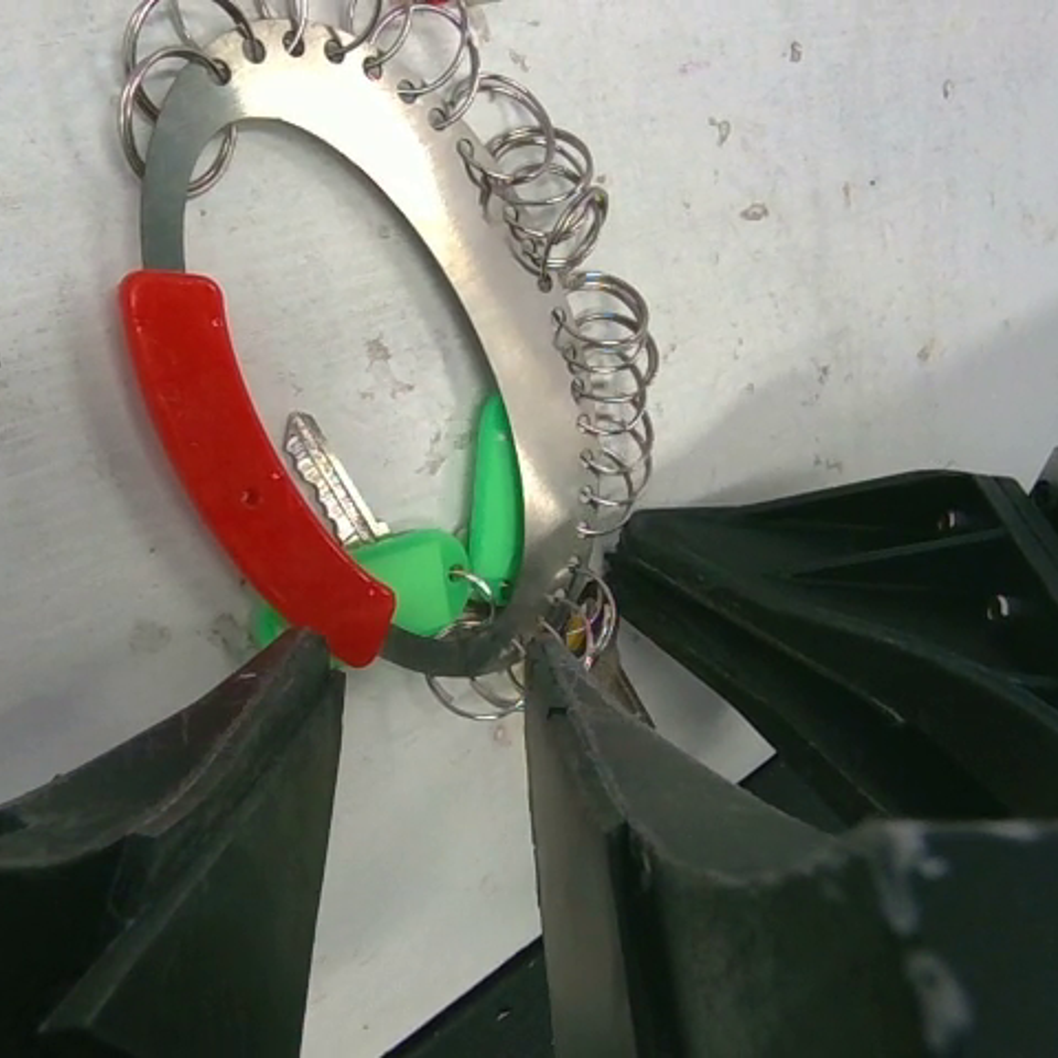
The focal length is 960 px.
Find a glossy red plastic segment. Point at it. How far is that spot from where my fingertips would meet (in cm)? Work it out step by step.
Where the fingertips would meet: at (424, 649), depth ≈ 14.9 cm
Glossy red plastic segment: at (278, 541), depth ≈ 16.9 cm
Forward = object depth − fingertip depth = 16.9 − 14.9 = 2.0 cm
Right of the fingertips ≈ -2.7 cm
Down from the fingertips ≈ -1.7 cm
Total distance = √(forward² + right² + down²) = √(2.0² + (-2.7)² + (-1.7)²) = 3.8 cm
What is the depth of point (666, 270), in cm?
23.5
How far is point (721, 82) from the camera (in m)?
0.24
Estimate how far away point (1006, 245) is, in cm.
33.1
